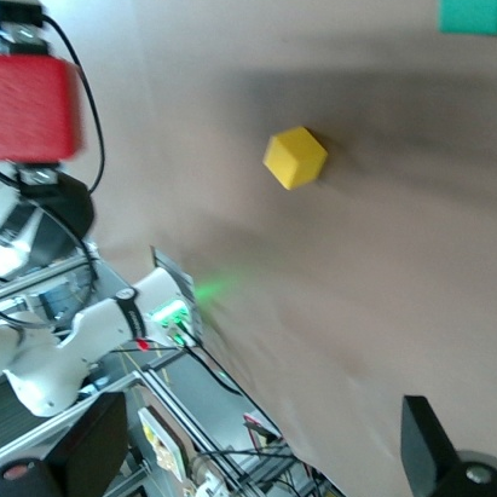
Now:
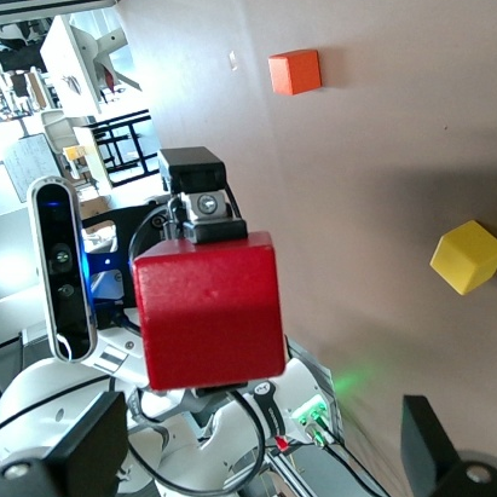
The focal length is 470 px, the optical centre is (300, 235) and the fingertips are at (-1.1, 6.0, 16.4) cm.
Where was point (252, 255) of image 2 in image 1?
[49, 64]
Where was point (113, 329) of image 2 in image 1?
out of view
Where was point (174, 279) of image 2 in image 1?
out of view
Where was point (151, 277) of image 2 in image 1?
out of view
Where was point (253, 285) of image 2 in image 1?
[48, 85]
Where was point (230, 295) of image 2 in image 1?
[30, 90]
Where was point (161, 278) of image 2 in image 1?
out of view
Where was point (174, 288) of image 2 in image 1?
out of view
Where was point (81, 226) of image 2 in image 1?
out of view
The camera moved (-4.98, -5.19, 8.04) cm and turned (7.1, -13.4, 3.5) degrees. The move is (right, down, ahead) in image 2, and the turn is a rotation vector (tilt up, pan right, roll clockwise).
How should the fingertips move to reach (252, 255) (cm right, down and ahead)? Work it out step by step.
In image 1: (49, 64)
Lens distortion: small
Corrected for the turn = (49, 64) rotated by (-7.1, 13.4, -3.5) degrees = (175, 150)
Parallax in y = 150 - 255 = -105 px
Pixels from centre = 150 - 235 = -85 px
Depth = (focal length * move down - pixels from centre * move ahead) / parallax = (470 * (-5.19) - (-85) * 8.04) / (-105) = (-2439.3 - (-683.4)) / (-105) = -1755.9 / (-105) = 16.7 cm
Right of the camera = (x - centre x) * depth / focal length = (252 - 300) * 16.7 / 470 = -1.7 cm
Down from the camera = (y - centre y) * depth / focal length = (255 - 235) * 16.7 / 470 = 0.7 cm
Offset = (right, down, depth) - fingertips = (-1.7, 0.7, 16.7) - (-1.1, 6.0, 16.4) = (-0.6, -5.3, 0.3) cm
Between the fingers? no
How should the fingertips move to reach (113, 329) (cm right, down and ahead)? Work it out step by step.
In image 1: out of view, so can't triangulate
Depth by eye ≈ 31.6 cm
Right of the camera ≈ -12.7 cm
Down from the camera ≈ 6.4 cm
Offset = (right, down, depth) - fingertips = (-12.7, 6.4, 31.6) - (-1.1, 6.0, 16.4) = (-11.6, 0.4, 15.2) cm
Between the fingers? no
